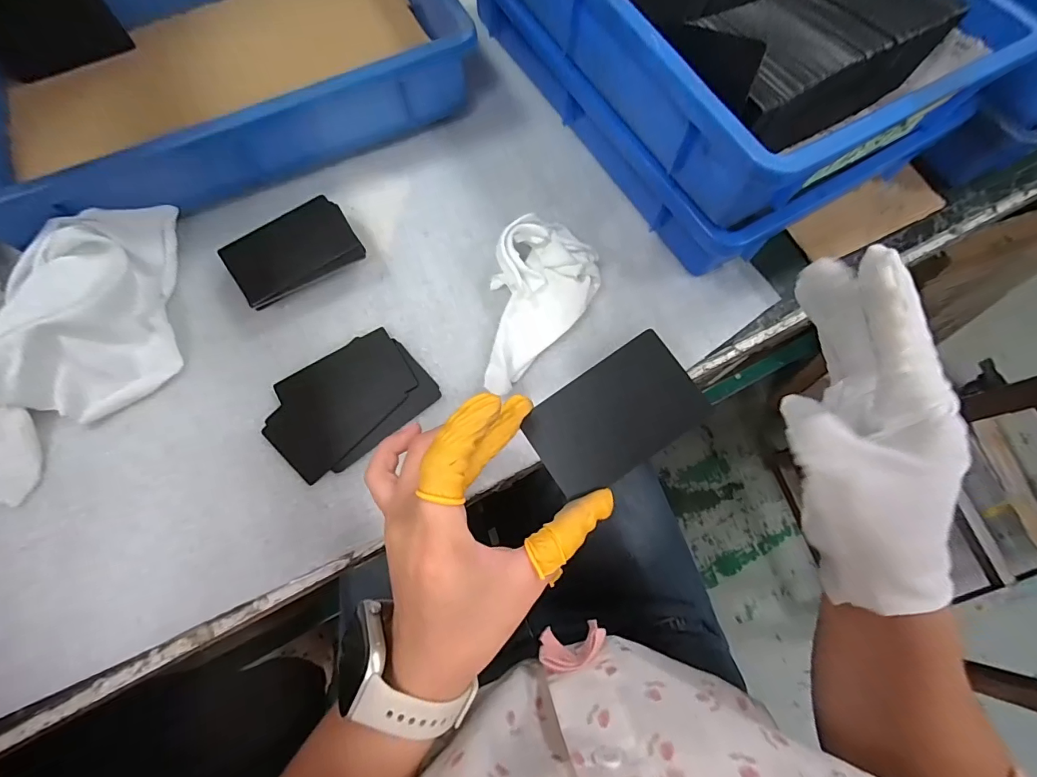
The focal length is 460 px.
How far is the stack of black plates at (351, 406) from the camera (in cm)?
31.2
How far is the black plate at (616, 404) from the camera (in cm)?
23.3
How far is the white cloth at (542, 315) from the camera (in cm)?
32.4
